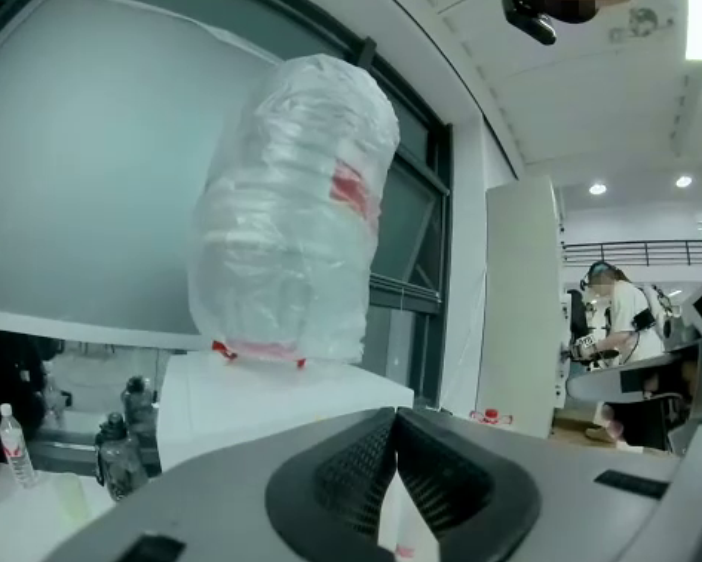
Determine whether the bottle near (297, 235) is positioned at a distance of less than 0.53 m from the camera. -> Yep
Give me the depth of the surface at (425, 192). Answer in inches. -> 59.2
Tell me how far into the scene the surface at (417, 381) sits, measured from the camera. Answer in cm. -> 140.4
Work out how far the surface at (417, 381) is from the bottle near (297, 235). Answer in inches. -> 58.4
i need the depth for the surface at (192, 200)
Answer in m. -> 0.684
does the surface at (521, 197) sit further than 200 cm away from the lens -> Nope
